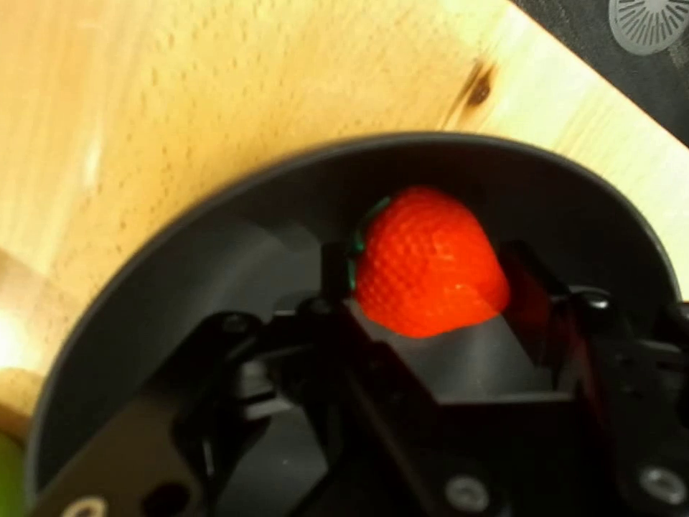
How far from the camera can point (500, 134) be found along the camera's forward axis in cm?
17.7

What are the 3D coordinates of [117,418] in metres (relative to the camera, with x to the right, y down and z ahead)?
(-0.038, 0.027, 0.088)

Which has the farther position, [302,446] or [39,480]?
[302,446]

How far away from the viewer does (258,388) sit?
115 mm

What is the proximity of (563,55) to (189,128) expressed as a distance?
0.396ft

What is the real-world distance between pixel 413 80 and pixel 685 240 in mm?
140

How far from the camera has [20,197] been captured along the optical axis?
5.90 inches

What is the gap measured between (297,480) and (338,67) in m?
0.146

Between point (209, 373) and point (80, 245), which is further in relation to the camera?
point (80, 245)

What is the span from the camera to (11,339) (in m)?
0.166

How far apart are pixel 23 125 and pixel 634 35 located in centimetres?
127.8

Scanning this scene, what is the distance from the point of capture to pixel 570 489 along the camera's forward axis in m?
0.075

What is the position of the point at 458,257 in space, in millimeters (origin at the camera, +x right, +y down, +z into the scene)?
(32, 0, 147)

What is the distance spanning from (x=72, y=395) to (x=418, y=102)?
126mm

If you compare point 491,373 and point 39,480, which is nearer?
point 39,480

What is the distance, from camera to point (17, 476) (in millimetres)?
165

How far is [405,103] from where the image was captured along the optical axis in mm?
165

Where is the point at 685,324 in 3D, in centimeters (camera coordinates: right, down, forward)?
(7.5, 1.5, 11.5)

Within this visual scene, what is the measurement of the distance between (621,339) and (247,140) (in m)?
0.112

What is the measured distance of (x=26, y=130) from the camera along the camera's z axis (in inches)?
5.65

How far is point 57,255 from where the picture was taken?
0.521 ft

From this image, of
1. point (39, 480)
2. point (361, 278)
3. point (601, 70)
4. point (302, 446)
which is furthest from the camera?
point (601, 70)

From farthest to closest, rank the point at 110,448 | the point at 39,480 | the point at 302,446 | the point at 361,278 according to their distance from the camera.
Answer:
1. the point at 302,446
2. the point at 361,278
3. the point at 39,480
4. the point at 110,448
